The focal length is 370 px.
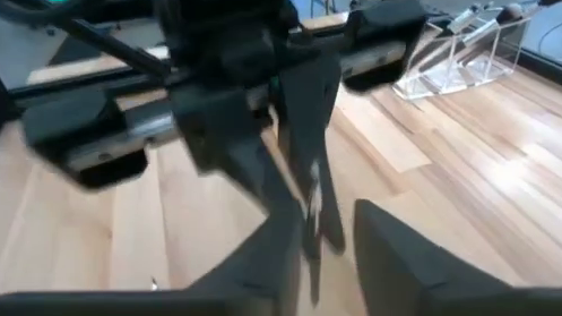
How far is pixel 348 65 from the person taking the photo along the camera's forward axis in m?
0.184

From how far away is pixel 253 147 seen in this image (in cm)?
15.2

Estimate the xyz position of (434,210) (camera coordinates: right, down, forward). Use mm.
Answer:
(138, 47, 324)

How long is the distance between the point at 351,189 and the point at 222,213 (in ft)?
0.406

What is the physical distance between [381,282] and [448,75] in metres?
0.461

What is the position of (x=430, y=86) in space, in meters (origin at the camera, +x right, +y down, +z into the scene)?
(0.199, -0.095, 0.478)

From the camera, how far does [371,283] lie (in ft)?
0.284

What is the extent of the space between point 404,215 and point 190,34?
0.794 feet

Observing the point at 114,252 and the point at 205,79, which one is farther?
the point at 114,252

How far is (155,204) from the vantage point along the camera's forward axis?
0.358m

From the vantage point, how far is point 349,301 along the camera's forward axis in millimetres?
263

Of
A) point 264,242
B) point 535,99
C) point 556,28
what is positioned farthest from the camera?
point 556,28

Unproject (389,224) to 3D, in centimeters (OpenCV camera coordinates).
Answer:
(2.6, 1.6, 8.5)

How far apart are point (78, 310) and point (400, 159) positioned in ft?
1.233

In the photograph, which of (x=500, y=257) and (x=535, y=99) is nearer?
(x=500, y=257)

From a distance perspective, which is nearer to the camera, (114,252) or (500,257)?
(500,257)

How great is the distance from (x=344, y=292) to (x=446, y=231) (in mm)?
105

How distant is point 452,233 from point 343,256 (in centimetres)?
9.5

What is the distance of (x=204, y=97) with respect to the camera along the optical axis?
0.500 ft

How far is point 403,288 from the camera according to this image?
0.069 m

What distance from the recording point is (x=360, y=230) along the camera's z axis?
9.4 cm

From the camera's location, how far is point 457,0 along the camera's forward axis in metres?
3.186

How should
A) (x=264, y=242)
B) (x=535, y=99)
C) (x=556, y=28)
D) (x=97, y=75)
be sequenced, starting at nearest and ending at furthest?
(x=264, y=242) → (x=535, y=99) → (x=97, y=75) → (x=556, y=28)
